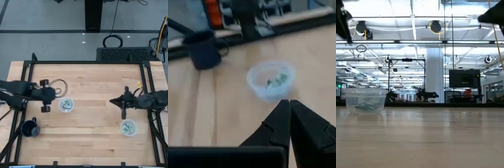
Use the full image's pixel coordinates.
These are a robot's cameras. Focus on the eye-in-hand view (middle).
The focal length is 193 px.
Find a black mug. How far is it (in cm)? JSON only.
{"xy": [202, 49], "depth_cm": 53.5}
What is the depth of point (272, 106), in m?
0.413
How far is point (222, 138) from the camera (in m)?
0.363
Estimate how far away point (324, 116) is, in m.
0.372
